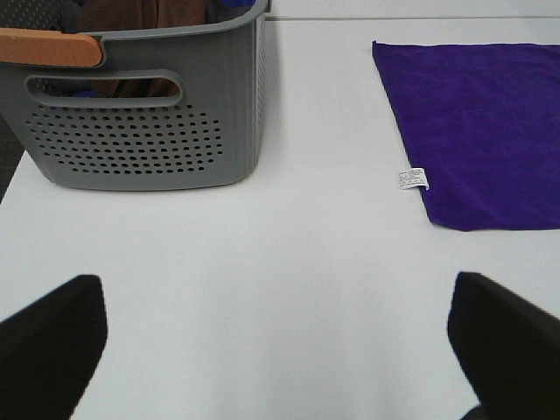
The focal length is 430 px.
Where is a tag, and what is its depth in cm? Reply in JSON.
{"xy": [412, 179], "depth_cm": 46.8}
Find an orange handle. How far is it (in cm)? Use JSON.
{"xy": [48, 45], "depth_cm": 29.8}
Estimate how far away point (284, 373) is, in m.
0.34
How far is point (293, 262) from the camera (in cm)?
40.4
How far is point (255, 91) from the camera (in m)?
0.38
